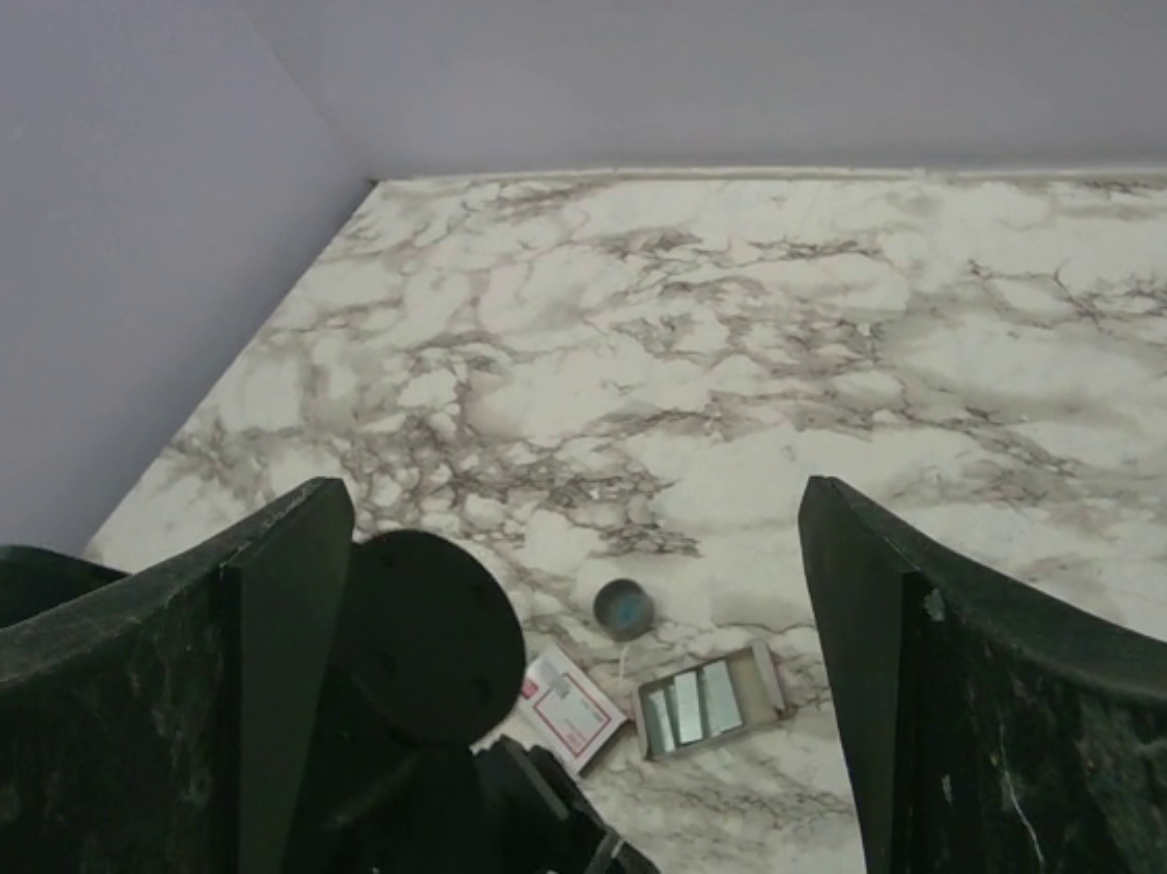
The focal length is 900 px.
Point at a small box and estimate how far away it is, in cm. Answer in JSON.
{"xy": [564, 707], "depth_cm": 48.8}
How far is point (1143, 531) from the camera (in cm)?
43.7
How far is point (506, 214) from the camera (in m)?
0.841
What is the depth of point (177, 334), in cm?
86.5
